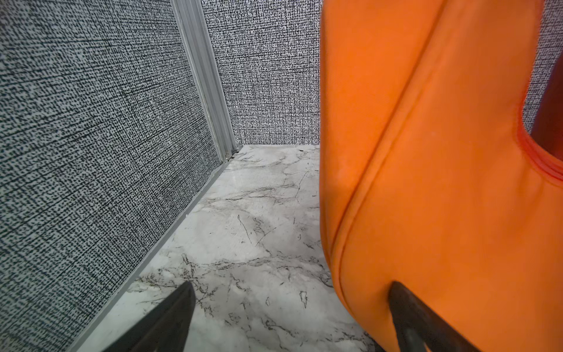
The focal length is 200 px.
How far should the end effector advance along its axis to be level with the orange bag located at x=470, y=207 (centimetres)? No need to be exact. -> Approximately 2 cm.
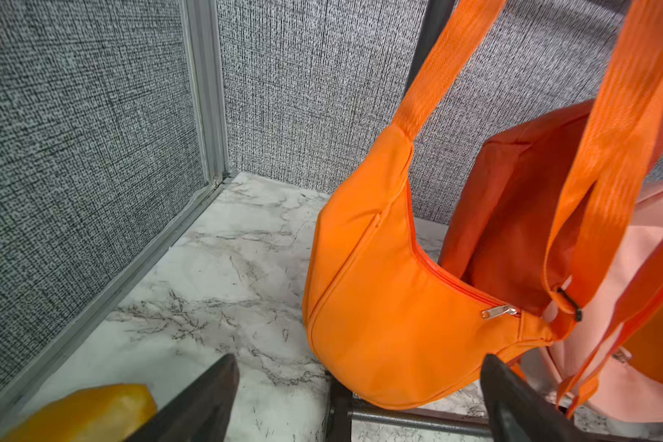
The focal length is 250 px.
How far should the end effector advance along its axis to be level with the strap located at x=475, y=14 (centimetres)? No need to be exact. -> Approximately 9 cm.
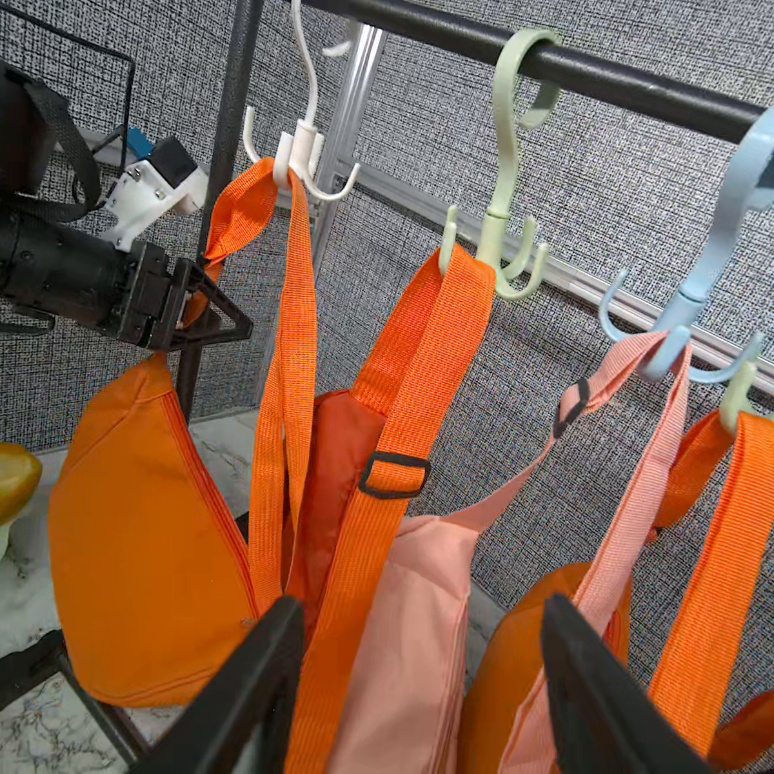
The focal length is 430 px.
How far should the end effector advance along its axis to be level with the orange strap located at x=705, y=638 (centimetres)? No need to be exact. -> Approximately 7 cm.
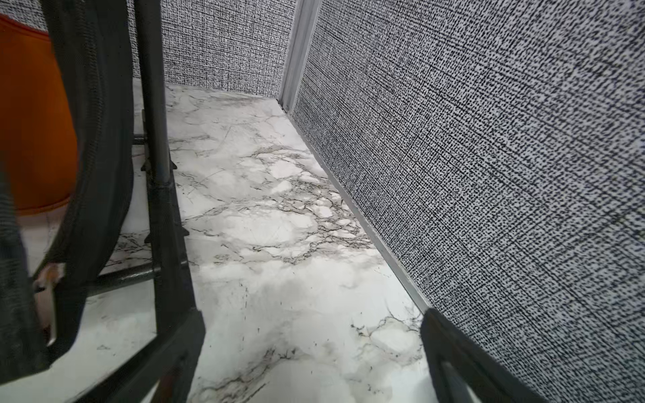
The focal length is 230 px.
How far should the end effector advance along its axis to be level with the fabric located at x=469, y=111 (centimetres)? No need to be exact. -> Approximately 23 cm.
